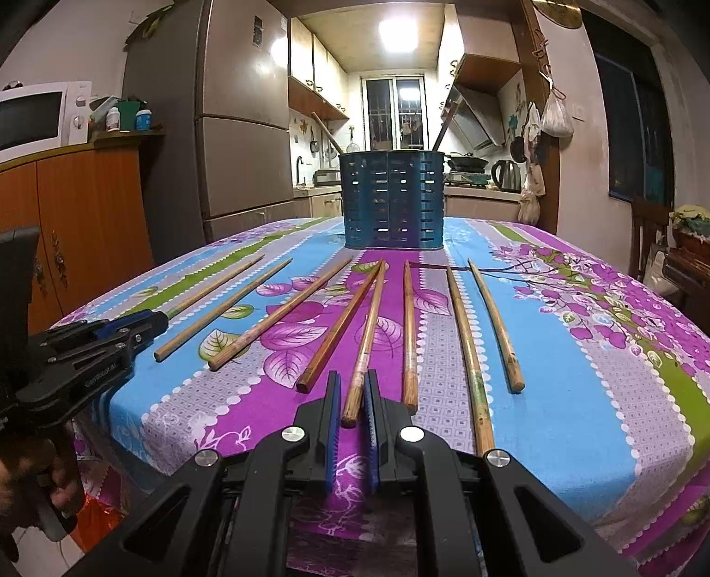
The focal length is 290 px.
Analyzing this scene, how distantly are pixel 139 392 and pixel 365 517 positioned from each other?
139 mm

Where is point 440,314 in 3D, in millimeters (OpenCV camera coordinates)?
(63, 19, 203)

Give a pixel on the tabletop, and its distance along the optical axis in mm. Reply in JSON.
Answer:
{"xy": [582, 405], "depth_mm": 98}

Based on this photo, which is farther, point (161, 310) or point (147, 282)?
point (147, 282)

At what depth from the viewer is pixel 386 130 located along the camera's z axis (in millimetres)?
3180

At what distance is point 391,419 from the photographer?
0.291 feet

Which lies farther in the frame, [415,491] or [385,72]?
[385,72]

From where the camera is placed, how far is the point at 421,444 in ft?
0.234

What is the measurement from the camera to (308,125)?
2.821 m

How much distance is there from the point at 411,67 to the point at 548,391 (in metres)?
3.796

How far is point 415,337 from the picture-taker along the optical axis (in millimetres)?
173

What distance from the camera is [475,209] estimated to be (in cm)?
147.9

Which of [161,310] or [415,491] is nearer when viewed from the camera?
[415,491]

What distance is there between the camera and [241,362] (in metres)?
0.155

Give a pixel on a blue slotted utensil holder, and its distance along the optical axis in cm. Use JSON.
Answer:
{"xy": [392, 200], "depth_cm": 37.6}

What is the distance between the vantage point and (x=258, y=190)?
101.3 cm

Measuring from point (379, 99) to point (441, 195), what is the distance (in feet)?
11.434

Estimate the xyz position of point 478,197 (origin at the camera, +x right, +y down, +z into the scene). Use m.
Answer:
(0.702, -0.521, 1.456)

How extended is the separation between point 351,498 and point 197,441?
70 mm
